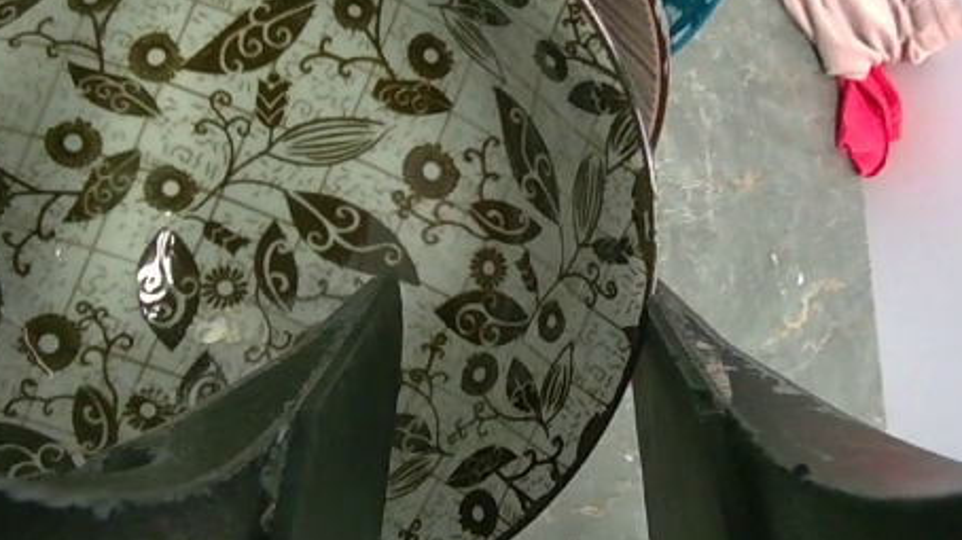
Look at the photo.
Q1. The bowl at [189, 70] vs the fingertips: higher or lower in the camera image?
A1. Higher

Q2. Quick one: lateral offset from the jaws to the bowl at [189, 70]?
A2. 6.2 centimeters to the left

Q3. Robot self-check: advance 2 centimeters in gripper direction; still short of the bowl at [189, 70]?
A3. Yes

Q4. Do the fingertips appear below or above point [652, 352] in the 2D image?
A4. Above

